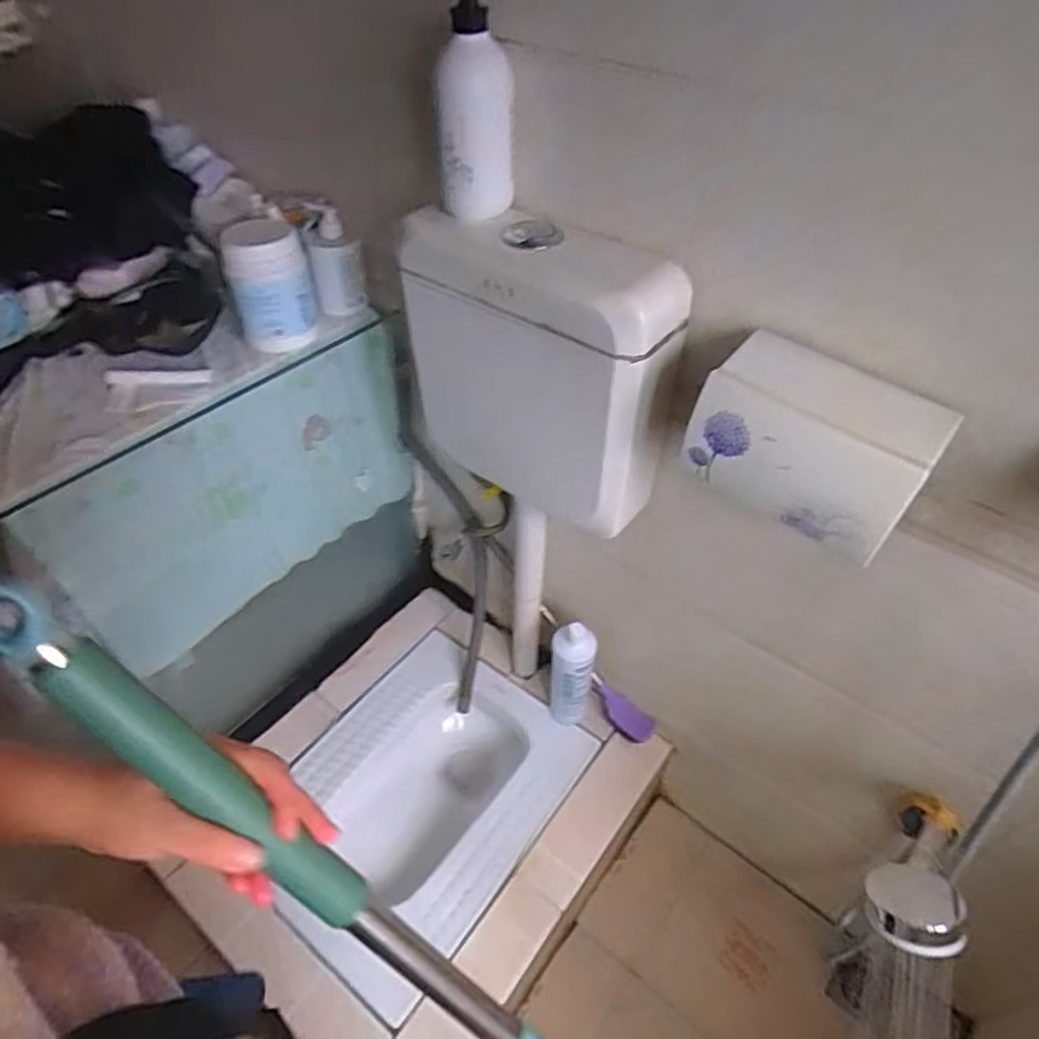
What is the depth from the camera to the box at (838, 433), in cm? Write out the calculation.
Edges: (704, 380), (917, 493)
True size across the view ~ 23.1 cm
Size in the image = sqrt((917 - 704)**2 + (493 - 380)**2) = 241 px
Focal length ~ 680 px
Depth = focal length * true size / size in the image = 680 * 23.1 / 241 = 65.2 cm
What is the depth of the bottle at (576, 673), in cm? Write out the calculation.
Edges: (574, 621), (571, 725)
True size across the view ~ 18.8 cm
Size in the image = sqrt((574 - 571)**2 + (725 - 621)**2) = 104 px
Depth = focal length * true size / size in the image = 680 * 18.8 / 104 = 122.9 cm
